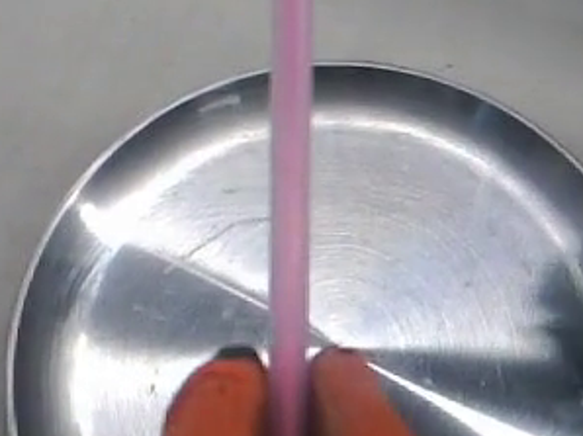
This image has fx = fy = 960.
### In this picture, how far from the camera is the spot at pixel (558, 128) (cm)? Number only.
44.1

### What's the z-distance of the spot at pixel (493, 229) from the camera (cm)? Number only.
41.9

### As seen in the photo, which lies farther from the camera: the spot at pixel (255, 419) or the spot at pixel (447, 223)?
spot at pixel (447, 223)

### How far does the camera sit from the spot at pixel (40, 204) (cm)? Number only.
42.7

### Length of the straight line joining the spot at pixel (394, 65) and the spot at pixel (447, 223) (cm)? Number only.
8.5

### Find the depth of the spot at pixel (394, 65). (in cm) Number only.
45.6

